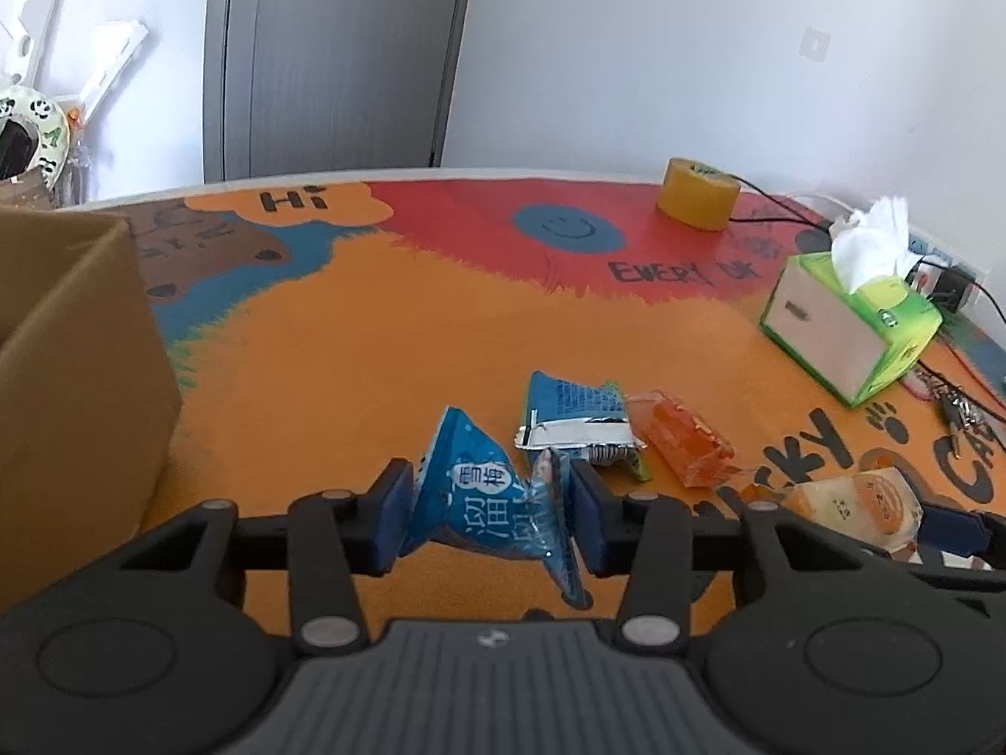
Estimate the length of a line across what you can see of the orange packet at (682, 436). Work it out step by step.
Real size: about 2.6 cm
Edges: (659, 458), (702, 419)
Apparent size = sqrt((702 - 659)^2 + (458 - 419)^2) = 58 px
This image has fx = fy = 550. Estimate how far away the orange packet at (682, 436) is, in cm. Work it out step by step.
Distance = focal length * real size / apparent size = 550 * 2.6 / 58 = 24.7 cm
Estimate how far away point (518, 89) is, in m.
1.440
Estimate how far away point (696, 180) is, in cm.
48.8
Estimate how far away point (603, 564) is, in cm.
9.9
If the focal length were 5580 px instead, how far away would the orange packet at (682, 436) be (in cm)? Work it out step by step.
Distance = focal length * real size / apparent size = 5580 * 2.6 / 58 = 250.1 cm
